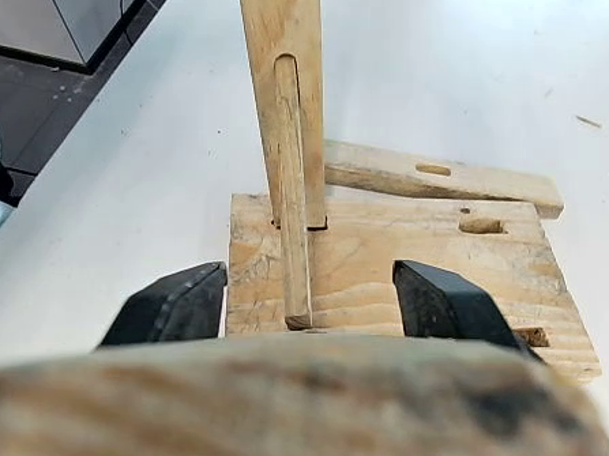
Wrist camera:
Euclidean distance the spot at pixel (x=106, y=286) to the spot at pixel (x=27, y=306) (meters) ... 0.049
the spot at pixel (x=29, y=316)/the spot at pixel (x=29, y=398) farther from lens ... spot at pixel (x=29, y=316)
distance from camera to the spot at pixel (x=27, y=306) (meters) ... 0.264
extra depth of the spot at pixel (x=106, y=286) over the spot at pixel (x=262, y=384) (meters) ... 0.219
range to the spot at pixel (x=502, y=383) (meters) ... 0.059
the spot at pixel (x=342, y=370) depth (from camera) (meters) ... 0.062
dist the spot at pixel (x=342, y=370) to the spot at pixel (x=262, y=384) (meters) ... 0.012
